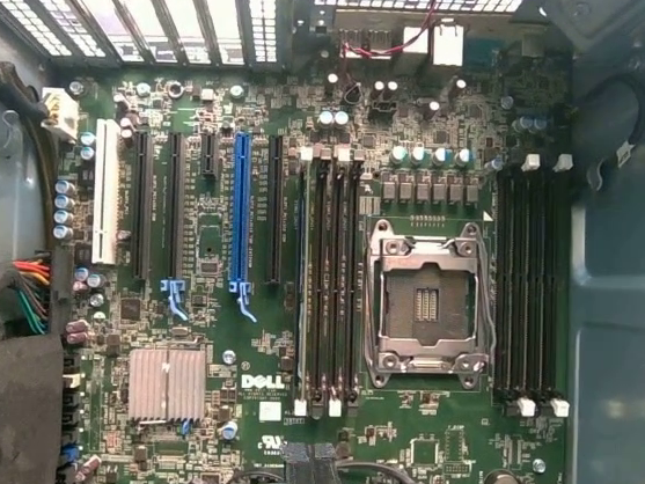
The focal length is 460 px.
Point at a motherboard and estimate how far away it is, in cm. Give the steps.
Position in the image: (320, 254)
Endpoints: (73, 287), (565, 289)
Apparent span = sqrt((565 - 73)^2 + (289 - 287)^2) = 492 px
Real span ≈ 30.5 cm
Distance from the camera = focal length * real span / apparent span = 460 * 30.5 / 492 = 28.5 cm
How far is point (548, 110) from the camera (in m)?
0.291
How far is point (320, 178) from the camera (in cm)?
28.3
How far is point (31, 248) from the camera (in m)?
0.271
